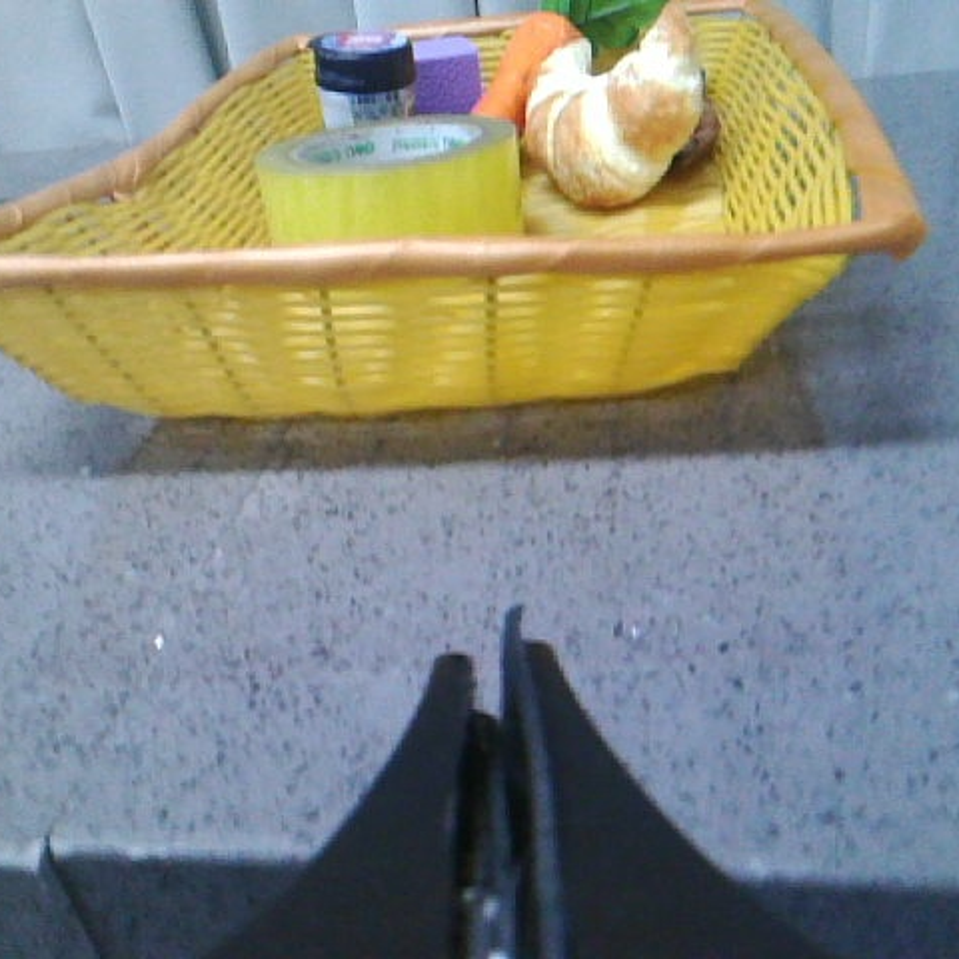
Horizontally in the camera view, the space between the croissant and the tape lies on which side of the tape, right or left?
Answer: right
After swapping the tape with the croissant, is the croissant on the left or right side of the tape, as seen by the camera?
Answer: left
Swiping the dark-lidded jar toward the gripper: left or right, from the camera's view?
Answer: right
